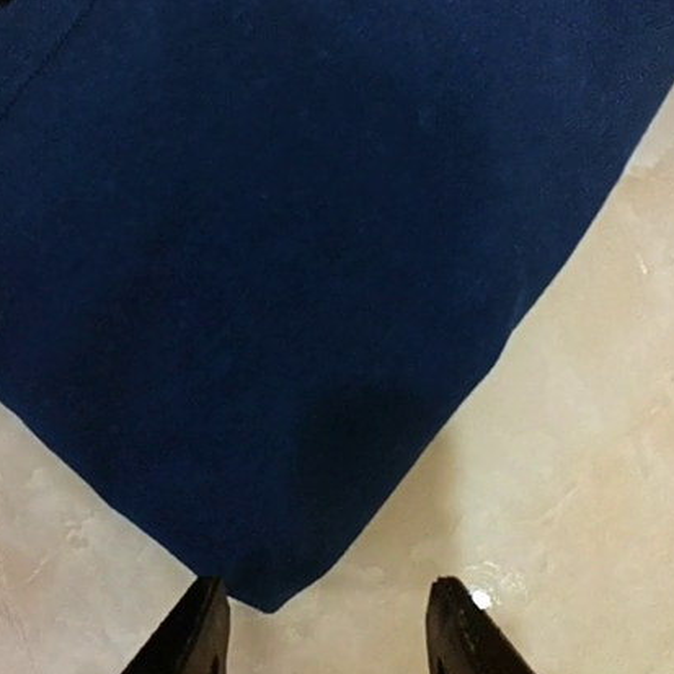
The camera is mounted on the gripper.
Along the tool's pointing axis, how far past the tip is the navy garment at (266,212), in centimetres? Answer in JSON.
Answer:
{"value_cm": 7.3}
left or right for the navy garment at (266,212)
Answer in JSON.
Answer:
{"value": "left"}
